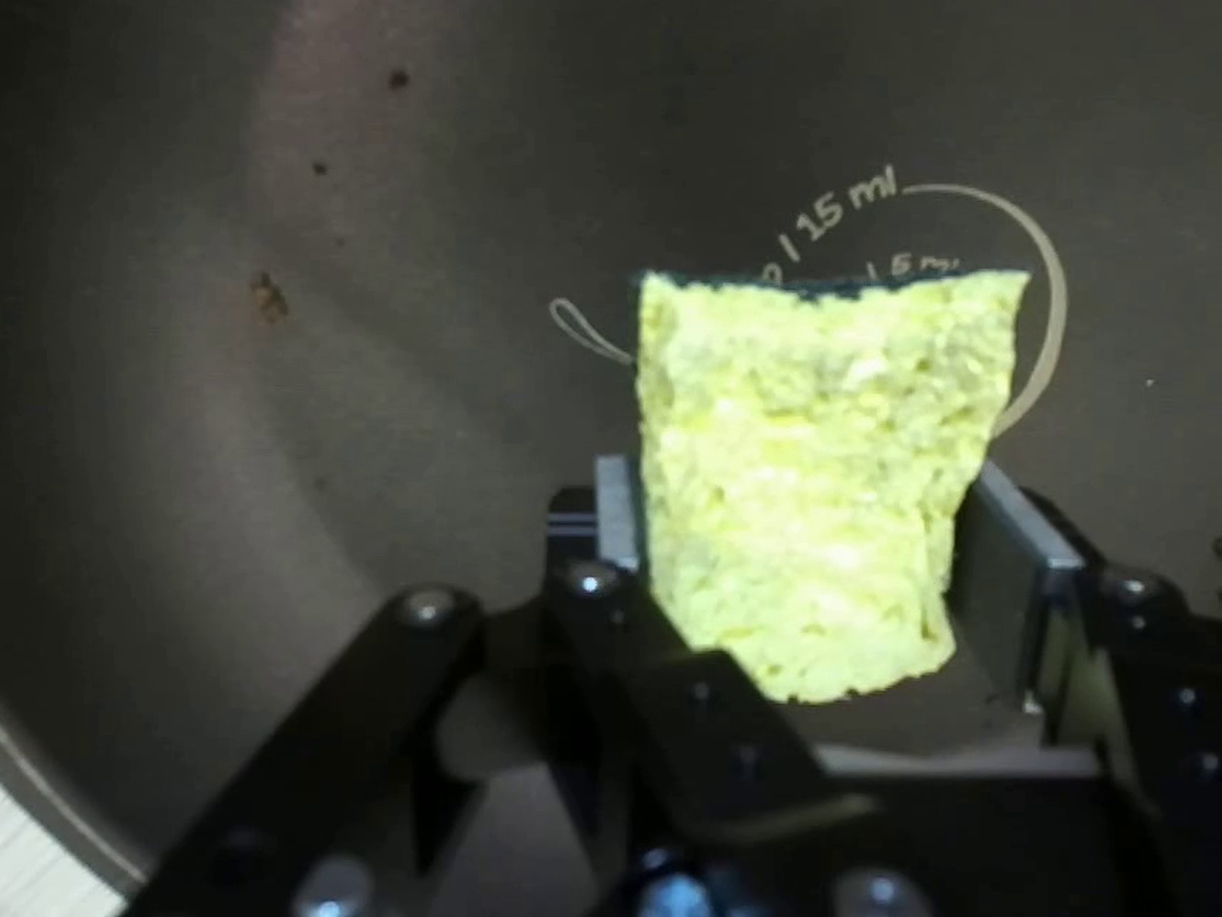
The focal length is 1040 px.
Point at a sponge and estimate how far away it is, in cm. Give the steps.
Position in the image: (820, 434)
Edges: (643, 489), (967, 487)
Span in the image = sqrt((967 - 643)**2 + (489 - 487)**2) = 324 px
True span ~ 4.8 cm
Distance from the camera = focal length * true span / span in the image = 1040 * 4.8 / 324 = 15.4 cm
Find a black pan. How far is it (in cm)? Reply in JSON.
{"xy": [94, 363], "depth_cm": 17.6}
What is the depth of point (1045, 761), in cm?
10.3
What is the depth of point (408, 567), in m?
0.214
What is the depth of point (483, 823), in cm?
23.7
